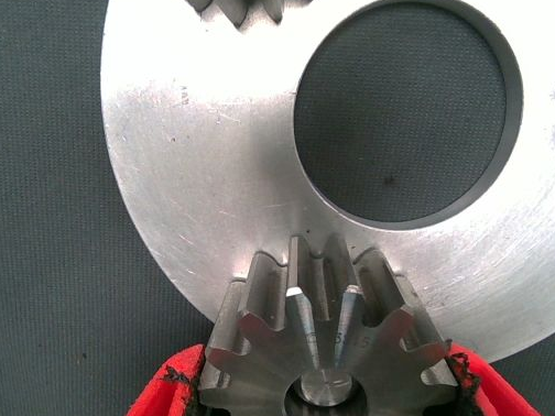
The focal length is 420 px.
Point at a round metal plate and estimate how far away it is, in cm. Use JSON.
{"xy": [510, 264], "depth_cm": 10.2}
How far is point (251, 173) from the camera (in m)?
0.097
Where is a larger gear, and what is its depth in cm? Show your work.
Pixel: (326, 367)
Endpoints: (213, 333), (430, 405)
Size in pixels = sqrt((430 - 213)**2 + (405 - 333)**2) = 229 px
Real size ~ 4.3 cm
Depth = focal length * real size / size in pixels = 420 * 4.3 / 229 = 7.9 cm
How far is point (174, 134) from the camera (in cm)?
9.4
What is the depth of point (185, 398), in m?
0.073
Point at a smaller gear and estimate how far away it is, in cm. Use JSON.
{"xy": [234, 0], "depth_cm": 7.8}
